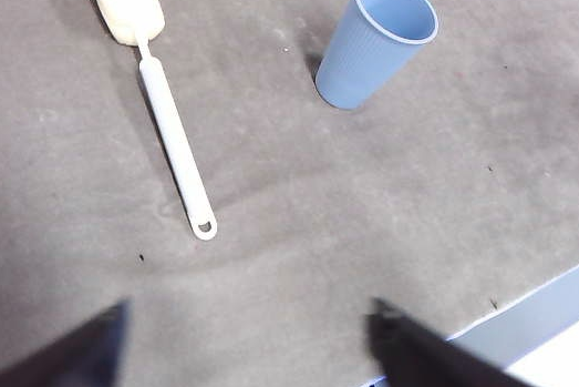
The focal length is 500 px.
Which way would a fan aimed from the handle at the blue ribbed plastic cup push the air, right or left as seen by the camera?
right
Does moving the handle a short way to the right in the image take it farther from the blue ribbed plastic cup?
no
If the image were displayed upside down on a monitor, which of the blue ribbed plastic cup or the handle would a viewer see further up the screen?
the handle
